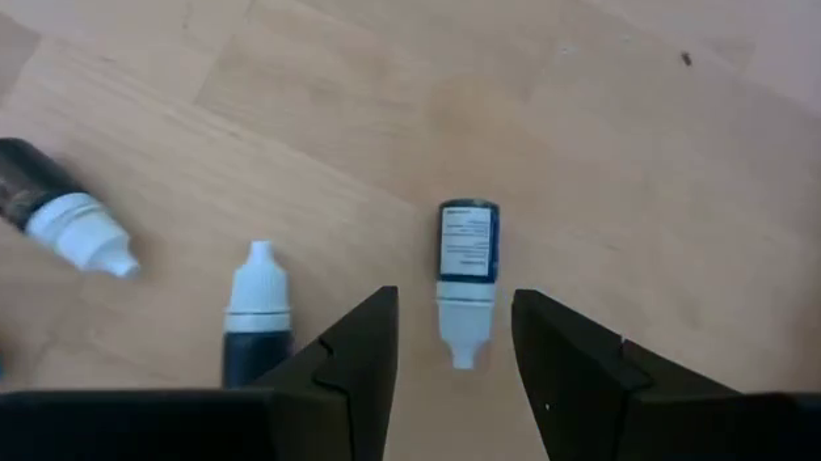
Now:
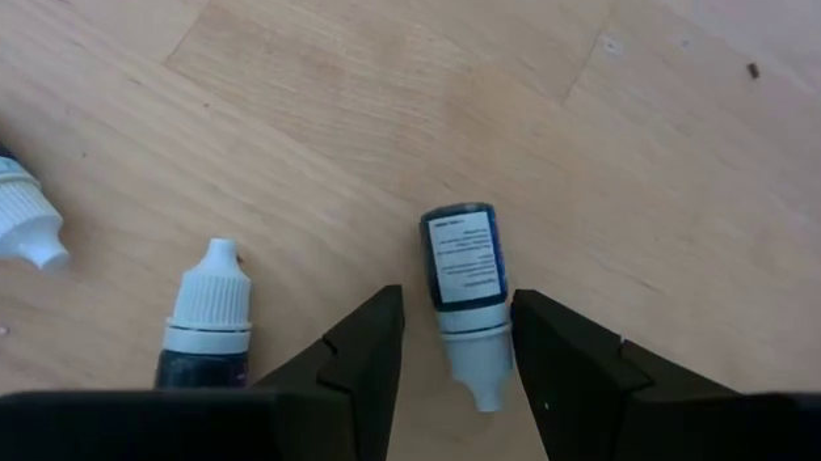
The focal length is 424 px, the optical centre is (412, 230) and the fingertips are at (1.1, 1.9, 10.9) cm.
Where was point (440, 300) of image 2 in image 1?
[439, 271]
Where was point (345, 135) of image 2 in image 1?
[351, 148]
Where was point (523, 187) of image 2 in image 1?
[501, 176]
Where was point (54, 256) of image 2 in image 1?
[129, 268]
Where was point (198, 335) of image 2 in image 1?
[252, 318]
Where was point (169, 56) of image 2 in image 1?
[198, 96]
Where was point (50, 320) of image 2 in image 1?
[131, 317]
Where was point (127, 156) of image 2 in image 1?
[175, 181]
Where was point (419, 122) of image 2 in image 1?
[411, 130]
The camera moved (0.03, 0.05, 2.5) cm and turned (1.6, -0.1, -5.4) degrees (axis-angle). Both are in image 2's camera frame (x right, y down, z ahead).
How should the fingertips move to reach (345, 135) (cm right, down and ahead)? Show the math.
Same point in image 1: (351, 148)
Lens distortion: small
With the camera's turn undone = (351, 148) rotated by (-1.6, 0.1, 5.4) degrees = (359, 155)
Shift in y = 155 - 135 = 20 px
Pixels from centre = 155 - 230 = -75 px
Depth = (focal length * move down - pixels from centre * move ahead) / shift = (424 * 0.05 - (-75) * 2.5) / 20 = (21.2 - (-187.5)) / 20 = 208.7 / 20 = 10.4 cm
Right of the camera = (x - centre x) * depth / focal length = (345 - 412) * 10.4 / 424 = -1.6 cm
Down from the camera = (y - centre y) * depth / focal length = (135 - 230) * 10.4 / 424 = -2.3 cm
From the fingertips = (right, down, depth) - fingertips = (-1.6, -2.3, 10.4) - (1.1, 1.9, 10.9) = (-2.7, -4.2, -0.5) cm
Would the fingertips close on that exact spot? no
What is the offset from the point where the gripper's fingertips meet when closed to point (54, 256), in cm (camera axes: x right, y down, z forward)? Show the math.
Same point in image 1: (129, 268)
Lens distortion: small
With the camera's turn undone = (129, 268) rotated by (-1.6, 0.1, 5.4) degrees = (127, 253)
Shift in x = 127 - 54 = 73 px
Pixels from centre = 127 - 412 = -285 px
Depth = (focal length * move right - pixels from centre * move ahead) / shift = (424 * 0.03 - (-285) * 2.5) / 73 = (12.72 - (-712.5)) / 73 = 725.22 / 73 = 9.9 cm
Right of the camera = (x - centre x) * depth / focal length = (54 - 412) * 9.9 / 424 = -8.4 cm
Down from the camera = (y - centre y) * depth / focal length = (256 - 230) * 9.9 / 424 = 0.6 cm
From the fingertips = (right, down, depth) - fingertips = (-8.4, 0.6, 9.9) - (1.1, 1.9, 10.9) = (-9.5, -1.3, -1.0) cm
Would the fingertips close on that exact spot? no
